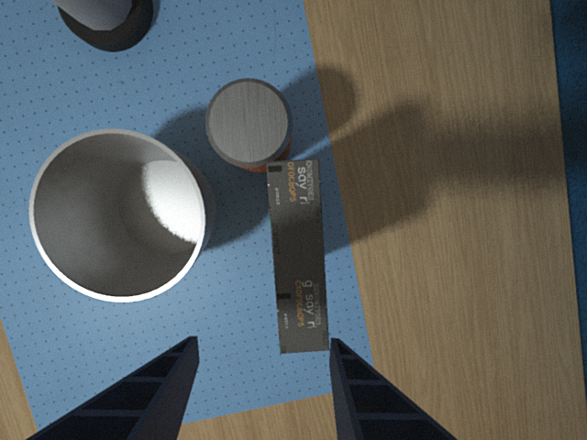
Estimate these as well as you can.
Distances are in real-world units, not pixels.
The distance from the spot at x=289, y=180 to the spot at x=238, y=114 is 10.0 cm.
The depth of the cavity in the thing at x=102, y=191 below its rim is 10.5 cm.
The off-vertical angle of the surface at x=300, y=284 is 90°.
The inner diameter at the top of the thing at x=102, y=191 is 13.3 cm.
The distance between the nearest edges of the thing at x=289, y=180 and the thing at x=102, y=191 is 5.8 cm.
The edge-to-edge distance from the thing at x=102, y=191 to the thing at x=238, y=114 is 2.7 cm.
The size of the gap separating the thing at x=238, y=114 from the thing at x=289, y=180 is 0.5 cm.
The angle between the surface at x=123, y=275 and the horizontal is 83°.
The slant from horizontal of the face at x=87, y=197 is 81°.
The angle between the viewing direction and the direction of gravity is 7°.
